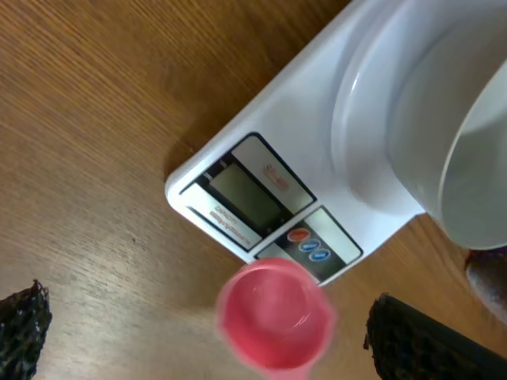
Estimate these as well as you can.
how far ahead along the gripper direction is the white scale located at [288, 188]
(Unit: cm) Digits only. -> 11.0
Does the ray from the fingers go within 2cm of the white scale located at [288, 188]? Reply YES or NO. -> NO
